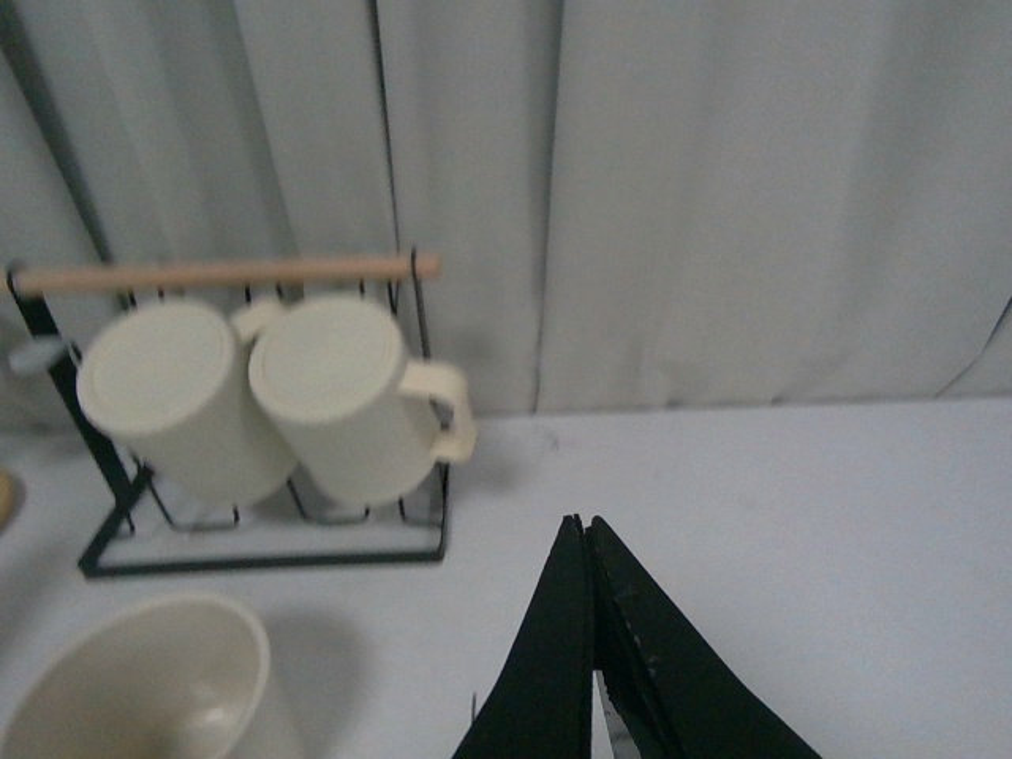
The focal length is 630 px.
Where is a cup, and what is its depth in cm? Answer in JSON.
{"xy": [336, 380], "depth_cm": 28.7}
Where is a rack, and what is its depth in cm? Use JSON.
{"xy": [29, 285], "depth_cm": 33.4}
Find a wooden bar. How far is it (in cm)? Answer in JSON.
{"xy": [353, 268], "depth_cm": 34.9}
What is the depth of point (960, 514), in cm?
42.0
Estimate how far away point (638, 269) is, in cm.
41.9
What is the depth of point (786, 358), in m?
0.480
